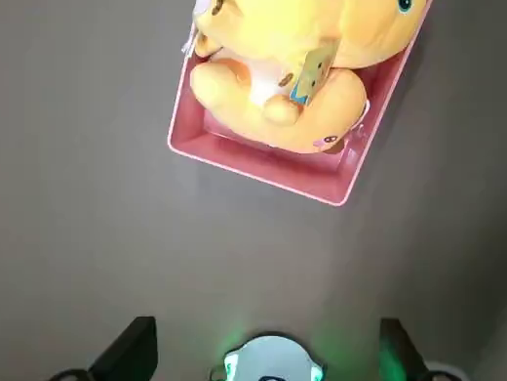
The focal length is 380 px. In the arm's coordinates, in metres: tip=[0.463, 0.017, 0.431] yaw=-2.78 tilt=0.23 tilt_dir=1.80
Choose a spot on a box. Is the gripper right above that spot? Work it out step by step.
Box: pixel (321, 176)
Spot straight below the gripper: (298, 145)
Gap right in the image ≈ 0.031 m
Gap up in the image ≈ -0.056 m
Image right, in the arm's axes = (cos(yaw), sin(yaw)) = (cos(-2.78), sin(-2.78)) = (-0.935, -0.354)
Image up, in the arm's axes = (-sin(yaw), cos(yaw)) = (0.354, -0.935)
Move = gap right · image right + gap up · image up = 0.031 · (-0.935, -0.354) + (-0.056) · (0.354, -0.935) = (-0.049, 0.041) m
Target = tip + move = (0.463, 0.017) + (-0.049, 0.041) = (0.414, 0.058) m
Distance to move = √((-0.049)² + 0.041²) = 0.064 m
Lined up (within 0.02 m)? 0.064 ≥ 0.02, so no
